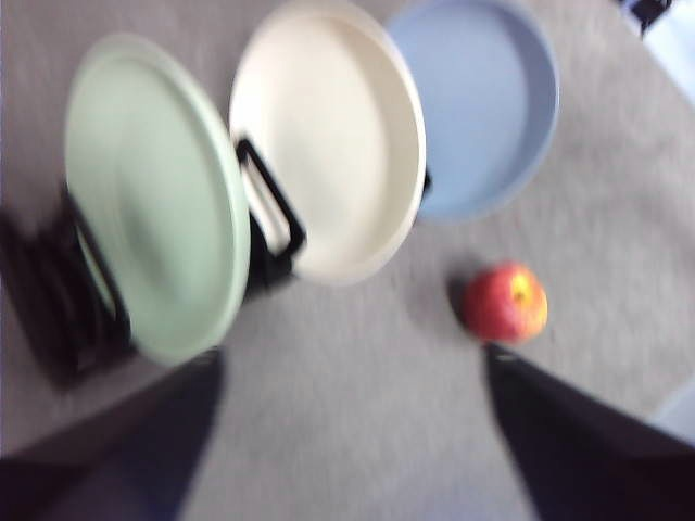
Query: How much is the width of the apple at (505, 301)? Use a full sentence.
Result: The estimated width of the apple at (505, 301) is 8 cm.
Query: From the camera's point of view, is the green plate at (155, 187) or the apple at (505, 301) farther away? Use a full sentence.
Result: Of the two, the apple at (505, 301) and the green plate at (155, 187), the farther is the apple.
